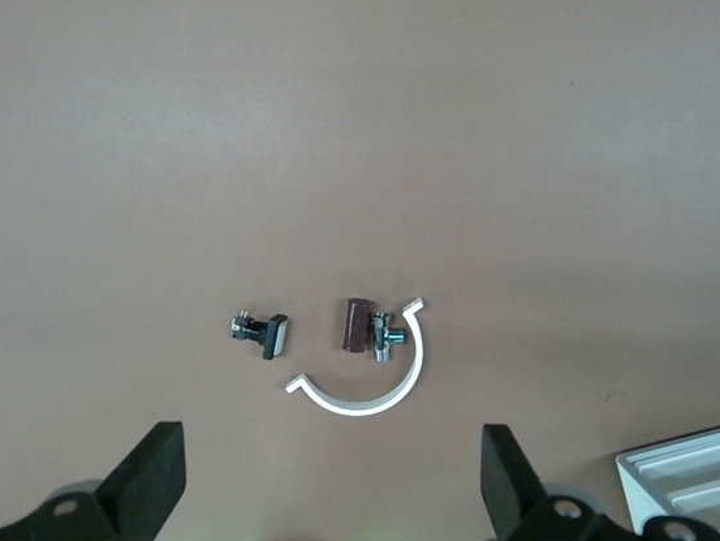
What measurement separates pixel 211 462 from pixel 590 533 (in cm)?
64.6

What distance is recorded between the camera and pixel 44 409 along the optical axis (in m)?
0.66

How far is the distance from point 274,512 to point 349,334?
0.28 meters

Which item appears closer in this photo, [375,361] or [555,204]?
[555,204]

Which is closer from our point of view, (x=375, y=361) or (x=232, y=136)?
(x=232, y=136)

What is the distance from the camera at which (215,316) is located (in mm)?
631

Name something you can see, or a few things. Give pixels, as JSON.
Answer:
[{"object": "white open ring", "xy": [399, 394]}]

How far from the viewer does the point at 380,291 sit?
618 mm

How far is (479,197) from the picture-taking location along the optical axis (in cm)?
59.6

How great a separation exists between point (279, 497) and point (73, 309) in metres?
0.36

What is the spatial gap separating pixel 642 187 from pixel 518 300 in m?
0.20

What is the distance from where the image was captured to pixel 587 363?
0.62 m

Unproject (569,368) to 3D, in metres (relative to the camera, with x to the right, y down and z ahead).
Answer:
(0.262, 0.122, 0.627)

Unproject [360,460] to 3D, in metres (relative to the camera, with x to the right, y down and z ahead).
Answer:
(0.000, 0.246, 0.657)

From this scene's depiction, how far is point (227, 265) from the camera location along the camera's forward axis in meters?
0.62

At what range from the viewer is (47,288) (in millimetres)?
633

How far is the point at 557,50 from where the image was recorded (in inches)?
22.23
